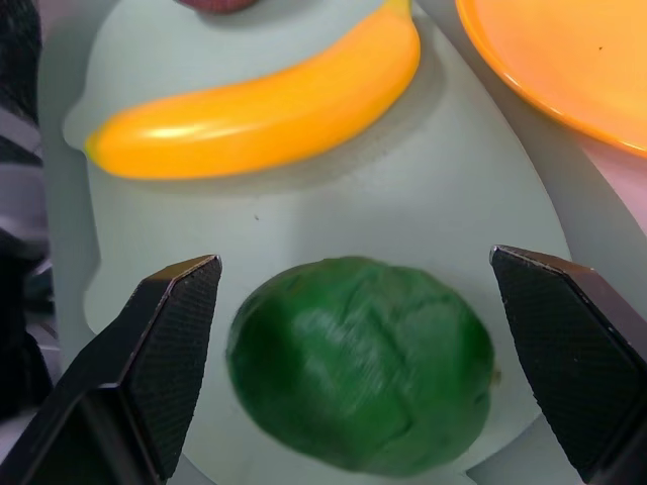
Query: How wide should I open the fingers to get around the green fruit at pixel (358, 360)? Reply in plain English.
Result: The true width of the green fruit at pixel (358, 360) is 0.062 m.
